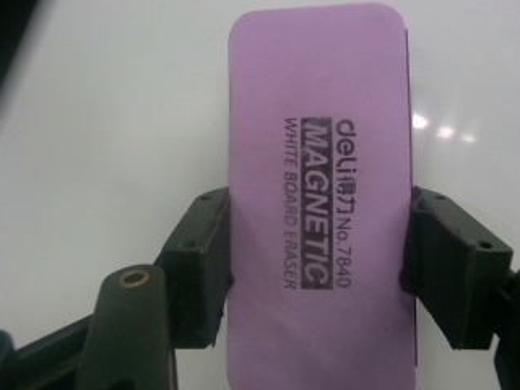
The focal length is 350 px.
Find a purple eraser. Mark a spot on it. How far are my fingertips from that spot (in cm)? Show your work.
Where the fingertips would meet: pixel (314, 215), depth ≈ 11.2 cm
Purple eraser: pixel (322, 309), depth ≈ 9.0 cm
Ahead = object depth − fingertip depth = 9.0 − 11.2 = -2.2 cm
Right of the fingertips ≈ 0.0 cm
Down from the fingertips ≈ 2.3 cm
Straight-line distance = √(ahead² + right² + down²) = √((-2.2)² + 0.0² + 2.3²) = 3.2 cm
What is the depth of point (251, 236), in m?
0.092
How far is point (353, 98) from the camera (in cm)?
8.9
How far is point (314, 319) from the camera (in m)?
0.091
